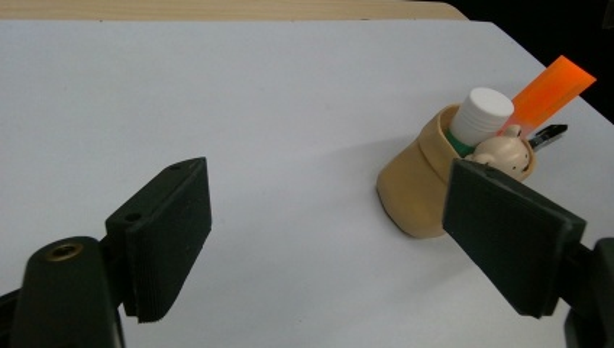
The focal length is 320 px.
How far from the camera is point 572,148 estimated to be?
0.378 m

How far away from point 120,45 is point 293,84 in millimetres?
157

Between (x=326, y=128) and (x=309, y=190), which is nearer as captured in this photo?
(x=309, y=190)

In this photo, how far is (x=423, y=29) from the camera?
1.491ft

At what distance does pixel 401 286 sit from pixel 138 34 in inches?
12.37

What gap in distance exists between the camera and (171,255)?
0.249 ft

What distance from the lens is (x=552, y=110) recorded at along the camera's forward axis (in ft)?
0.654

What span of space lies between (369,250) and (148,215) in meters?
0.182

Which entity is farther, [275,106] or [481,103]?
[275,106]

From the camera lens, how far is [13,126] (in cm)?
20.7

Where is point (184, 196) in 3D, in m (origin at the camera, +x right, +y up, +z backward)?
(-0.032, -0.006, -0.083)

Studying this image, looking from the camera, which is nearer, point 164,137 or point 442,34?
point 164,137

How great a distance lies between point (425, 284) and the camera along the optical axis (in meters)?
0.221

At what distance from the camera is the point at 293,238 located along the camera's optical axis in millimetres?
215

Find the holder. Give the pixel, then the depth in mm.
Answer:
(416, 180), 214 mm

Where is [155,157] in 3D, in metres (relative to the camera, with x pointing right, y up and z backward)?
(-0.108, 0.012, -0.223)

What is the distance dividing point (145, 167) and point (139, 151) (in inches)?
0.57

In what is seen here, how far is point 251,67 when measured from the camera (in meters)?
0.306
